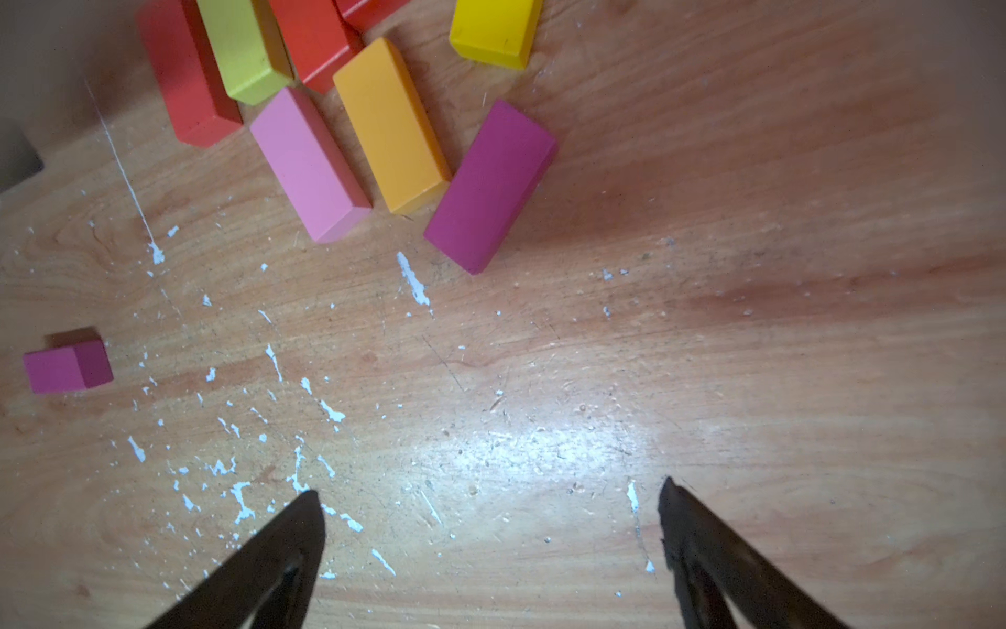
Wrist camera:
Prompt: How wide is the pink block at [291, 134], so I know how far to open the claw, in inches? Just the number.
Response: 1.3

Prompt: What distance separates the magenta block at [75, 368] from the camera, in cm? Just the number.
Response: 23.6

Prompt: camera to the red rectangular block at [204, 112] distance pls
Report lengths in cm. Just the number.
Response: 17.6

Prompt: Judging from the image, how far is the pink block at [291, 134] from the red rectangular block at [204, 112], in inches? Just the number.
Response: 2.1

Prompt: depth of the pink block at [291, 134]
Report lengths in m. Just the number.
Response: 0.165

